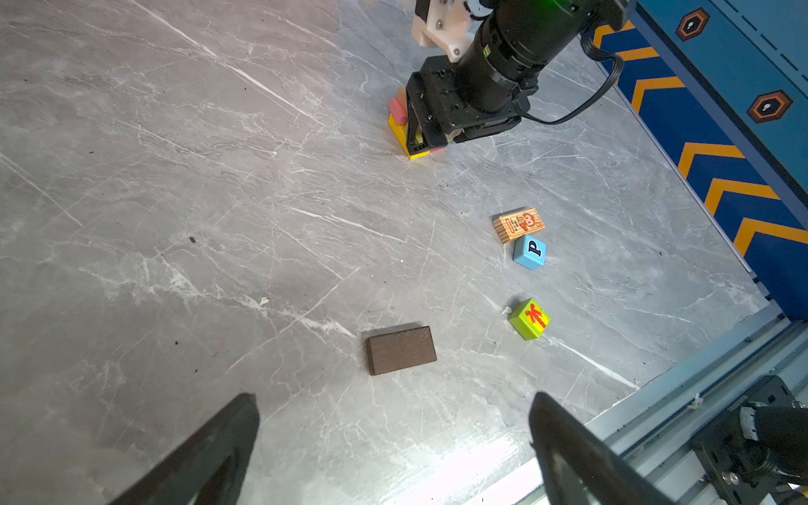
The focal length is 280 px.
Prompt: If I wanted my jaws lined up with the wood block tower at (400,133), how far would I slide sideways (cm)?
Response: Right by 1.2 centimeters

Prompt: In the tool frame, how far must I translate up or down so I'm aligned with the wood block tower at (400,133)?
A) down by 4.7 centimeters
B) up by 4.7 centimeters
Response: B

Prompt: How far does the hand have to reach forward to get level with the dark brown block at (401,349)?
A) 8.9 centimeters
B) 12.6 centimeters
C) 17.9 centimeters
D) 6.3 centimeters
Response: B

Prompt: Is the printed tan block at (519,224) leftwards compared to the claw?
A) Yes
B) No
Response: B

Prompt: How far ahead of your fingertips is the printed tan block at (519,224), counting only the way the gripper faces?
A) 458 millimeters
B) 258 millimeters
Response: B

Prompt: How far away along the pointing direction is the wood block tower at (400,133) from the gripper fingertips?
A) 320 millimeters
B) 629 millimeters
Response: A

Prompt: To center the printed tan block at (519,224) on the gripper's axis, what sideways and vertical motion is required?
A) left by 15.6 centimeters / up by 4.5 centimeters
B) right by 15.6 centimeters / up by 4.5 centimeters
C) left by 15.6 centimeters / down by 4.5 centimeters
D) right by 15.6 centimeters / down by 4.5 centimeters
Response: D

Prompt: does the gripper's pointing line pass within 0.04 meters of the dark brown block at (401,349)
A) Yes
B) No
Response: B

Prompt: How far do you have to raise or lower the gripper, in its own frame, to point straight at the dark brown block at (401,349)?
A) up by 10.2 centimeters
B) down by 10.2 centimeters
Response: B

